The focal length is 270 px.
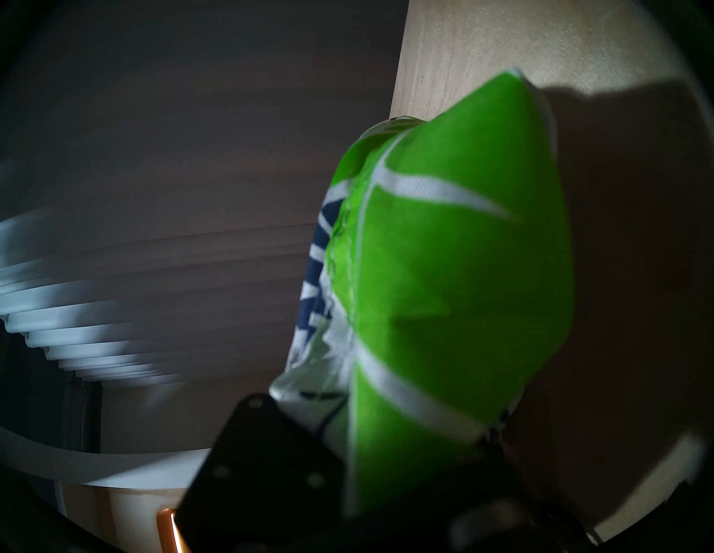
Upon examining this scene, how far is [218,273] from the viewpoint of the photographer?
1.15 meters

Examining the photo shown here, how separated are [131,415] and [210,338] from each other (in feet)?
4.74

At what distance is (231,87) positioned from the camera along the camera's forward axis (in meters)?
0.61

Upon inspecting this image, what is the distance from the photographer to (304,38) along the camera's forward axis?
0.55 meters

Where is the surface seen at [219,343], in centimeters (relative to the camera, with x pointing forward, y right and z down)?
(167.9, -85.5, 43.9)

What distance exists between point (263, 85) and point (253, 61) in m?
0.06

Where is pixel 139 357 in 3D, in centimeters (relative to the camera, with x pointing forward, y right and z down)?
(163.5, -143.9, 55.5)

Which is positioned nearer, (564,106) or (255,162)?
(564,106)

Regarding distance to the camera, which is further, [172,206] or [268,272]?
[268,272]

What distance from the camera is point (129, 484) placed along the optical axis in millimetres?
1206

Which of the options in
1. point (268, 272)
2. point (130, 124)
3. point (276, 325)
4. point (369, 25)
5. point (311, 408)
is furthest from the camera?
point (276, 325)

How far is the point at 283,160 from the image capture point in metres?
0.81

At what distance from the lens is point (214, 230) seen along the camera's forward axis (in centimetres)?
96.4

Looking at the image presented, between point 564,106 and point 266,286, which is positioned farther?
point 266,286

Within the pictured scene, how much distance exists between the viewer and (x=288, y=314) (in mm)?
1547

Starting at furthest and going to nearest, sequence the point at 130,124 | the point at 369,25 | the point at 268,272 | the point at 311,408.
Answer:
the point at 268,272, the point at 130,124, the point at 369,25, the point at 311,408

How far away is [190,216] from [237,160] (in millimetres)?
280

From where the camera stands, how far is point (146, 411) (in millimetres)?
2067

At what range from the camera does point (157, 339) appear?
1491 mm

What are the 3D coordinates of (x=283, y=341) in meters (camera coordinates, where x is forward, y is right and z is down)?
(1.838, -0.477, 0.454)

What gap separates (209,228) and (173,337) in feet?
3.13

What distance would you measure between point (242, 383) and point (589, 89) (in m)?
2.61

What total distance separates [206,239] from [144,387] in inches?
80.96
